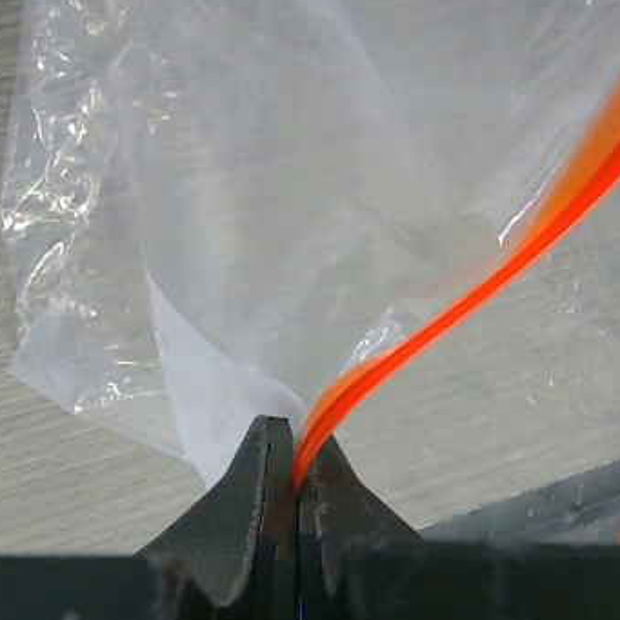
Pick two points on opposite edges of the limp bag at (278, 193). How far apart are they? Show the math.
True size ≈ 26.2 cm
Opposite edges: (4, 193), (550, 193)
Apparent size = 550 - 4 = 546 px
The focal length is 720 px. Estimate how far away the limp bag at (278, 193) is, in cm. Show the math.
Distance from the camera = focal length · true size / apparent size = 720 · 26.2 / 546 = 34.5 cm
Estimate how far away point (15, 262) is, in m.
0.300
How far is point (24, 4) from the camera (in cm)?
26.9
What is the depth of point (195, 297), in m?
0.330
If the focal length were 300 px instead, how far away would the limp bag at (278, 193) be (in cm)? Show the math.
Distance from the camera = focal length · true size / apparent size = 300 · 26.2 / 546 = 14.4 cm
